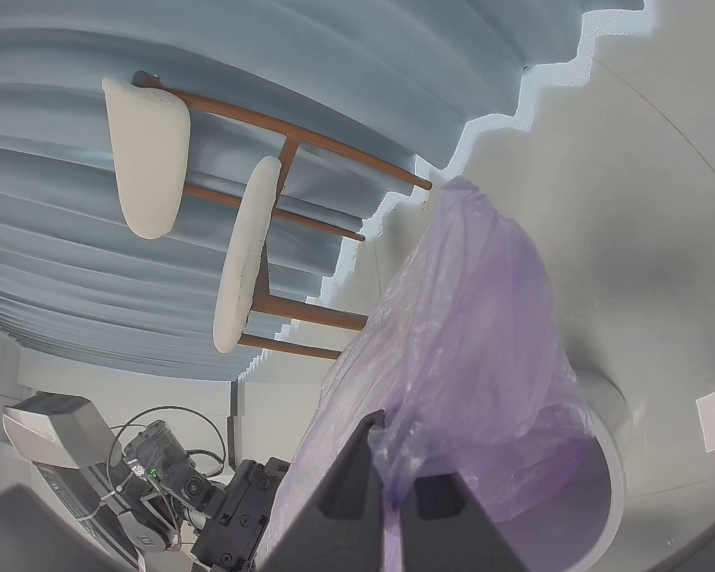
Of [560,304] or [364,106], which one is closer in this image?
[560,304]

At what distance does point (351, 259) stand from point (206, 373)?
2.64 m

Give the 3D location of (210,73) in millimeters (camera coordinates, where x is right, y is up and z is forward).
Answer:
(-309, 414, 420)

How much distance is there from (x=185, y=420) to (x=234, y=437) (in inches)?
25.86

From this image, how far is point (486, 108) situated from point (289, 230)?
0.72 m

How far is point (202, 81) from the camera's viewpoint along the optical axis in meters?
0.42

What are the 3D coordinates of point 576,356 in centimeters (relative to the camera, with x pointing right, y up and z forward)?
(33.3, -11.3, 32.7)

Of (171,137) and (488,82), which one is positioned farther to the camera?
(171,137)

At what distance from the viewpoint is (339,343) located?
1.00m

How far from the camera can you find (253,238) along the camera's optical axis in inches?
14.48

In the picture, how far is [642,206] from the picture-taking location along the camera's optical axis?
255 millimetres

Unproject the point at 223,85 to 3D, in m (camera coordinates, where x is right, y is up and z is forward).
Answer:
(-0.282, 0.394, 0.441)

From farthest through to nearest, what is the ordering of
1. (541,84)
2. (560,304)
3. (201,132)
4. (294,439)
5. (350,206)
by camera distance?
(294,439) → (350,206) → (201,132) → (541,84) → (560,304)

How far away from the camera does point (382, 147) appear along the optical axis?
65.6 centimetres

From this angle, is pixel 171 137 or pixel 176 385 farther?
pixel 176 385

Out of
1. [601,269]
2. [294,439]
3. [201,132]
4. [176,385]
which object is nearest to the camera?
[601,269]

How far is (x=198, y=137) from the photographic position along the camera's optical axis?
1.927 feet

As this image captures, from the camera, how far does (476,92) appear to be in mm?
435

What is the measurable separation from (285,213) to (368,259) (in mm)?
316

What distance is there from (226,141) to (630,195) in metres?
0.87

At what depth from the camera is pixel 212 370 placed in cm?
266.5

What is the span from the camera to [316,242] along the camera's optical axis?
1.00 meters

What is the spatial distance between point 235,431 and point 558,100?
159.00 inches
